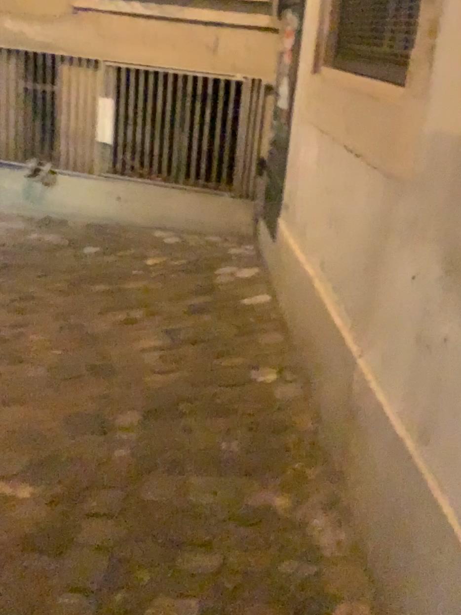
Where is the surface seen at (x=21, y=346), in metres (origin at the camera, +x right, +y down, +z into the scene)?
(-0.69, 0.13, 2.59)

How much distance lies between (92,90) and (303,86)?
1.56 metres

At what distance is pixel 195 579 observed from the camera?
5.42 ft

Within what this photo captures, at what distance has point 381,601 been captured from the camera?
1561mm

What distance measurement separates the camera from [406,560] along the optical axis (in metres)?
1.41

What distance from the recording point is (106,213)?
13.3 ft

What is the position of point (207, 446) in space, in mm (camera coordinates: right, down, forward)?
(-63, 371, 2120)

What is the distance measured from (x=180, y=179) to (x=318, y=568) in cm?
258

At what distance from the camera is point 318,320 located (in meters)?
2.20

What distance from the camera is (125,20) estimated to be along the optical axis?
12.3 feet

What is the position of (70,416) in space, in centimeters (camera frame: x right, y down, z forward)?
(-45, 30, 220)

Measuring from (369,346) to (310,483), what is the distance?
17.0 inches

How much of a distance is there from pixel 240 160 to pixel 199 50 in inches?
22.4

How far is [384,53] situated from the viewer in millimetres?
1984

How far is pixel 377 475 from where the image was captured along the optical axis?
1.58 m

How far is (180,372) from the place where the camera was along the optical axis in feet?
8.23

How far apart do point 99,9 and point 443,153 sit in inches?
114

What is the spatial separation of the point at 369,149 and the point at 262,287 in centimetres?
144
